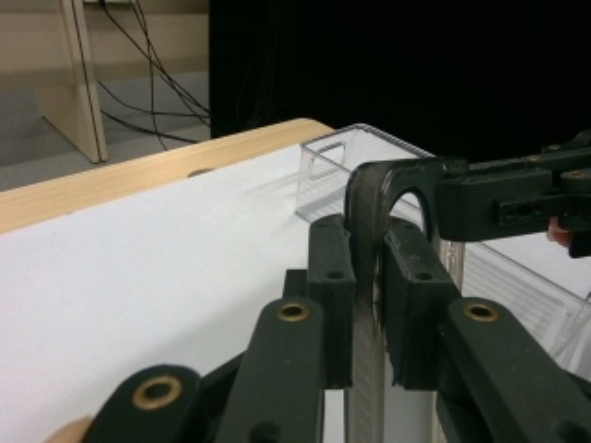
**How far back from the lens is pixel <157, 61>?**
approx. 160.3cm

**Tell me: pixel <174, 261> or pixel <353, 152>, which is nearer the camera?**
pixel <174, 261>

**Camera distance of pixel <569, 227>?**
approx. 13.8cm

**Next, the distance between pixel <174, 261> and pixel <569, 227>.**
approx. 27.5cm

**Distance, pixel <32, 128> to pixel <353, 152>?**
approx. 193.7cm

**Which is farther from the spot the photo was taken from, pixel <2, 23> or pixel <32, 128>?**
pixel <32, 128>

